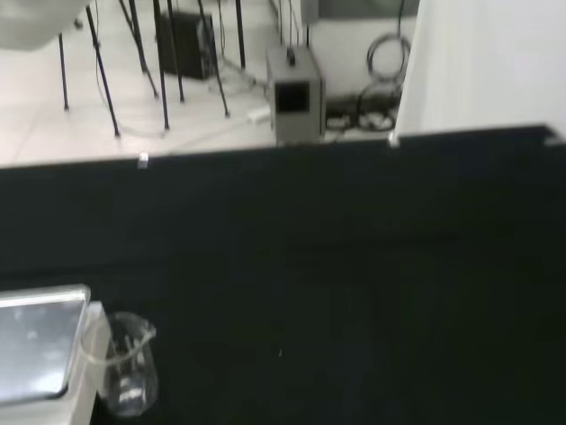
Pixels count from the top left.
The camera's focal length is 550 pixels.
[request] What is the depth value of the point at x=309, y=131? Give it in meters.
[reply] 2.25 metres
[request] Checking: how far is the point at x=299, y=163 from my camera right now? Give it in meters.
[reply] 1.00 metres
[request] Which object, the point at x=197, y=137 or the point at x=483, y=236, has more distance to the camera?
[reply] the point at x=197, y=137
